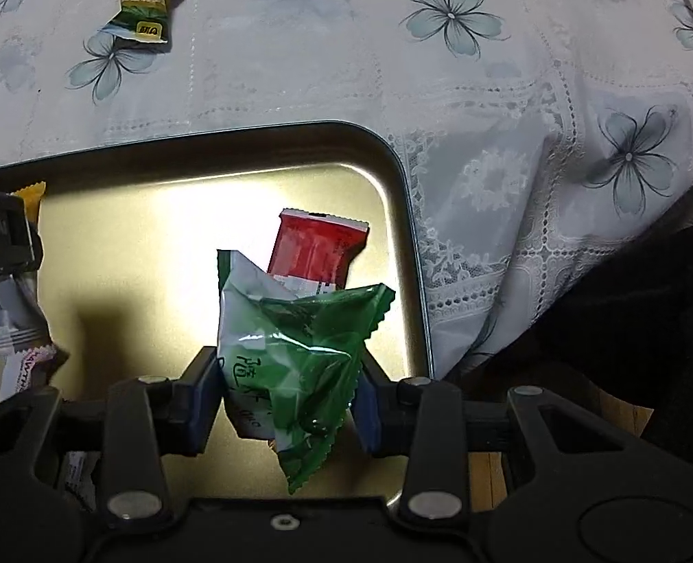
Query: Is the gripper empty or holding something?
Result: It is holding something between its jaws.
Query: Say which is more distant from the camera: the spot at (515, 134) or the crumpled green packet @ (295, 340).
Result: spot at (515, 134)
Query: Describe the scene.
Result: A black gripper holds a green and white packet over a shiny gold-coloured tray with a red packet and other wrapped items in it. The tray sits on a pale cloth with flower patterns, and another small packet lies on the cloth near the top left.
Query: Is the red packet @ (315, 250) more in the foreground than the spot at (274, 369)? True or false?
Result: False.
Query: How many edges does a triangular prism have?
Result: Nine edges
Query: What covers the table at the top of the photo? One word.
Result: Tablecloth
